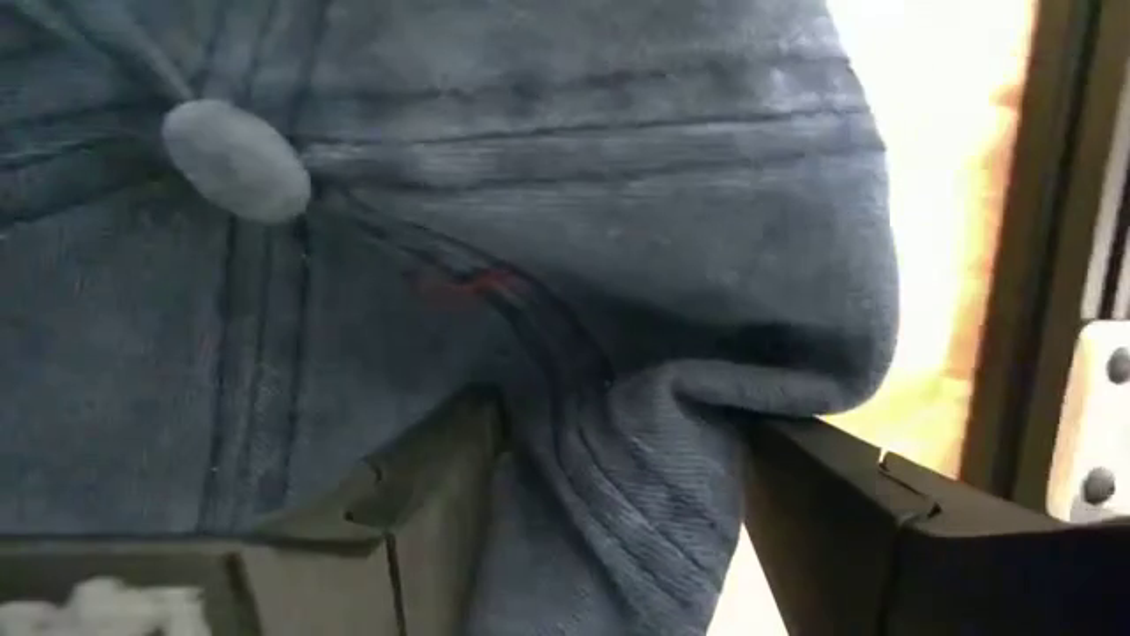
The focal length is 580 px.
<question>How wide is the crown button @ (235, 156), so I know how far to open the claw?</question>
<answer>1.5 centimetres</answer>
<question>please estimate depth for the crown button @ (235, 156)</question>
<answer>8.7 centimetres</answer>
